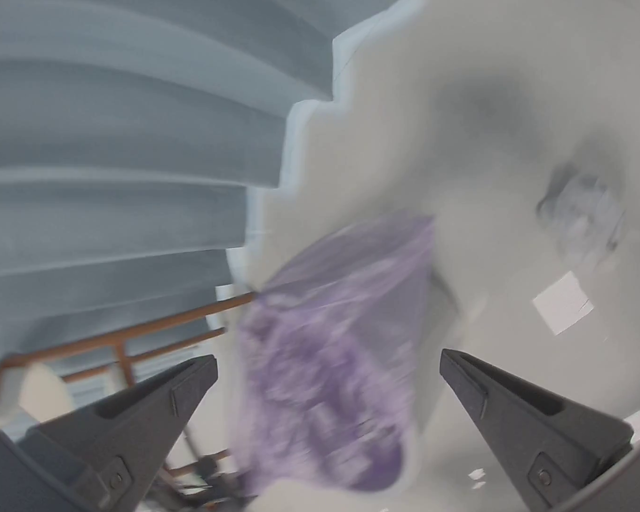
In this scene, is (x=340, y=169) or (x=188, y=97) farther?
(x=340, y=169)

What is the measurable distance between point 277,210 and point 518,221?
47.4 cm

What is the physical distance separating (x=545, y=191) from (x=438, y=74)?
222 millimetres

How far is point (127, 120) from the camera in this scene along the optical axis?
0.261 m

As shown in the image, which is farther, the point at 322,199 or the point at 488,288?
the point at 322,199

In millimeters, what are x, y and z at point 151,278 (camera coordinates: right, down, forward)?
(-427, 60, 544)

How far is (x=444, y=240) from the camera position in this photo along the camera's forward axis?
320 millimetres

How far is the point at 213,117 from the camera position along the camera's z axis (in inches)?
13.71

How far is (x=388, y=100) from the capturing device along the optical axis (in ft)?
1.102

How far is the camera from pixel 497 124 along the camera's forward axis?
24.1 centimetres

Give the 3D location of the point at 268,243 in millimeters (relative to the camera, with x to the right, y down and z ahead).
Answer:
(-129, -31, 606)

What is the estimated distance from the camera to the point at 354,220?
0.432 metres

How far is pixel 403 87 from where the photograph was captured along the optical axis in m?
0.316

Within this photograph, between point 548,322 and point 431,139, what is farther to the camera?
point 431,139

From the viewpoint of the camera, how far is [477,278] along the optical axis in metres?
0.294

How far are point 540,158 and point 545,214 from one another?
0.070 meters

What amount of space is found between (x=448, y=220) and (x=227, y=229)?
0.478m

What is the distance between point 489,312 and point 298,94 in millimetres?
444

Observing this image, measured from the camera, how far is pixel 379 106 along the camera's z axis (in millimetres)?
350

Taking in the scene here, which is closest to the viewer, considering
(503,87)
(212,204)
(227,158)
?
(503,87)

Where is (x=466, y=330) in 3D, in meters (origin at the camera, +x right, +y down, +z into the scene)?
(0.212, 0.110, 0.311)

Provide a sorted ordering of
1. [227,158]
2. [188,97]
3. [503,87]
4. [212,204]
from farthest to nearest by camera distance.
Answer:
1. [212,204]
2. [227,158]
3. [188,97]
4. [503,87]

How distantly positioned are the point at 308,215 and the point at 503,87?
404 mm
